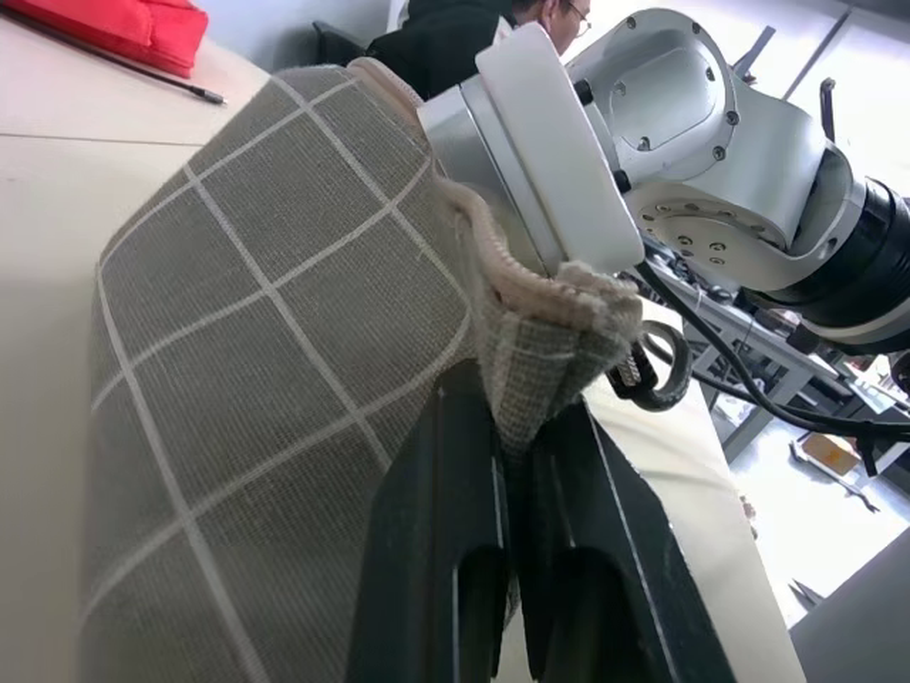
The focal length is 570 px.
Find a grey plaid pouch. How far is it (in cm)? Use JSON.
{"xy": [289, 295], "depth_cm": 12.3}
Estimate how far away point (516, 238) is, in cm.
9.8
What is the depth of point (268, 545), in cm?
9.4
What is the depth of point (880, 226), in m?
0.21
